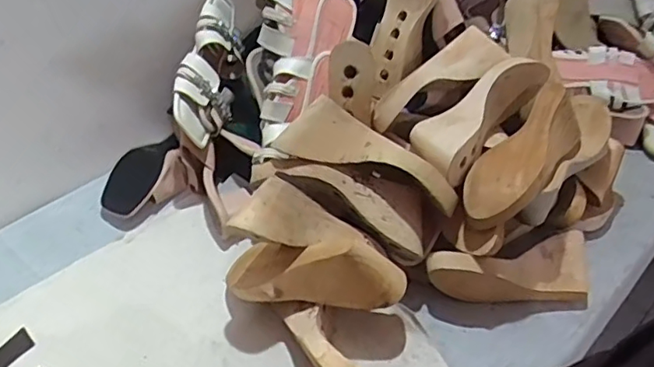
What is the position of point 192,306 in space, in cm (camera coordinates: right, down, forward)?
(-17.1, 15.7, 74.1)

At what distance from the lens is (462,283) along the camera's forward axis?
70.3 centimetres

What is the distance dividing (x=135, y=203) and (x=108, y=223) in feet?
0.154

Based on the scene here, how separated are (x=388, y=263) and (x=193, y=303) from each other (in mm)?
263

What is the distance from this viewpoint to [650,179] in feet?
2.851

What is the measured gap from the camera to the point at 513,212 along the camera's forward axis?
0.653 meters

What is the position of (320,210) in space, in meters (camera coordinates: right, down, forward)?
(-0.008, 0.032, 0.700)

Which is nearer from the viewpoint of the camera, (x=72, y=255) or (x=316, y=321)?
(x=316, y=321)

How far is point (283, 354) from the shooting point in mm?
692

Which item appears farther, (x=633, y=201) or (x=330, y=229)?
(x=633, y=201)

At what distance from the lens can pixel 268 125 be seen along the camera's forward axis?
77.7 cm

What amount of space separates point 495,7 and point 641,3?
0.242 metres

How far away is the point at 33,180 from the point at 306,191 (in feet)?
1.514

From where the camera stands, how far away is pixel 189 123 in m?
0.815

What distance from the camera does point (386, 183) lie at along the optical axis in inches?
28.00

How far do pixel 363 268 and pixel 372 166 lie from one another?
0.129m

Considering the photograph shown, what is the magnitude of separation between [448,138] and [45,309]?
539 millimetres

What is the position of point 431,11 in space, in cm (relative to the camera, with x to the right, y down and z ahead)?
(14.0, -23.1, 78.1)

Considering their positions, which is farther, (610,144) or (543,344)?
(610,144)

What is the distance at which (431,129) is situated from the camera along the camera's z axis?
0.692 meters

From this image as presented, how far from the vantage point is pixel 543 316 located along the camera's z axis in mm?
722
